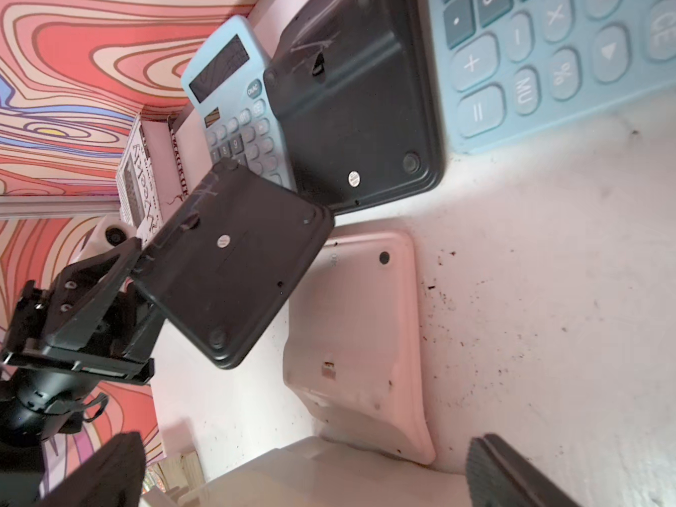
Moving straight at a fixed speed, which of the top calculator @ (557, 39) or the pale blue calculator @ (222, 79) would take the camera more seconds to touch?
the pale blue calculator
Of the statements the pale blue calculator @ (222, 79) is nearer or the top calculator @ (557, 39) is nearer, regarding closeness to the lens, which one holds?
the top calculator is nearer
Going to the pale blue calculator @ (222, 79) after the top calculator @ (557, 39), would the gripper head right or left?
left
If we keep only the pixel columns to the left of the top calculator @ (557, 39)'s center, is the pale blue calculator @ (222, 79)'s center kept?
yes
